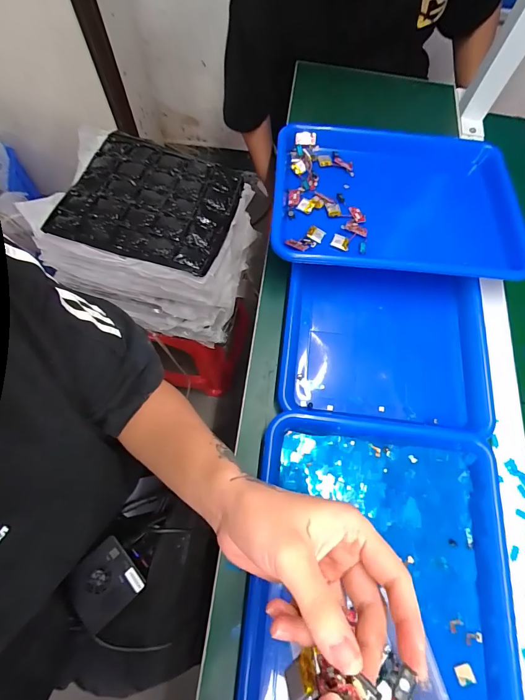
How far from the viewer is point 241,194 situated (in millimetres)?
684

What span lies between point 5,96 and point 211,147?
2.206 feet

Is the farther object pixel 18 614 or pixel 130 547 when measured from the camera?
pixel 130 547

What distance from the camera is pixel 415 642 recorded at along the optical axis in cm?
17.7

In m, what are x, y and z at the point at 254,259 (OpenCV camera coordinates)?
(-0.019, -0.227, 0.866)

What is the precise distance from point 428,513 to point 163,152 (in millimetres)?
736

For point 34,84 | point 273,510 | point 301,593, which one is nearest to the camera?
point 301,593

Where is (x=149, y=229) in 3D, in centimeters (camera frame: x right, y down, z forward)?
(-19.5, -20.8, 59.4)

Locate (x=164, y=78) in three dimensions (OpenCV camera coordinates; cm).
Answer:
(-34.9, -96.9, 123.1)

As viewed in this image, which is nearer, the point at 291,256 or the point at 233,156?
the point at 291,256

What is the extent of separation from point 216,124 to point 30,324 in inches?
53.76

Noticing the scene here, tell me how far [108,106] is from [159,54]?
304 mm

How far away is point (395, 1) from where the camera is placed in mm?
690

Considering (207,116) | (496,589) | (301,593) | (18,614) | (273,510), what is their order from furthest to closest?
(207,116), (496,589), (18,614), (273,510), (301,593)

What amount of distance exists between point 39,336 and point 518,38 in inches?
28.60

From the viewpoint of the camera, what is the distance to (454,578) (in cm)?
35.0

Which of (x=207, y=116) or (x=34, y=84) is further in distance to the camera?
(x=207, y=116)

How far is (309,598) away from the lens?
0.184 metres

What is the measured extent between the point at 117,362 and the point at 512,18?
70.4 cm

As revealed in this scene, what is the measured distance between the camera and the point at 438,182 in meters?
0.547

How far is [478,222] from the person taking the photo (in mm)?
559

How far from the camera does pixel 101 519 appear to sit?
14.19 inches

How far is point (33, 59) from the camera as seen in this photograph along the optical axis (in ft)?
3.085
